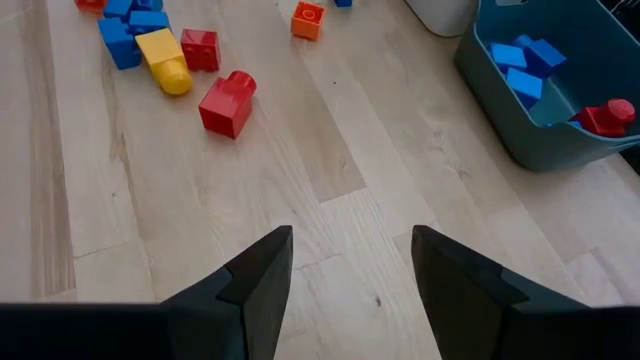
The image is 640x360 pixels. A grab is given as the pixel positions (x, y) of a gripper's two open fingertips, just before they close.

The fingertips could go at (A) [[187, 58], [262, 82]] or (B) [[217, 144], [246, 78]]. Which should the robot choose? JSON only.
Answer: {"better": "B", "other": "slips"}

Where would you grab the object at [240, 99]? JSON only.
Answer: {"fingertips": [[191, 97], [273, 120]]}

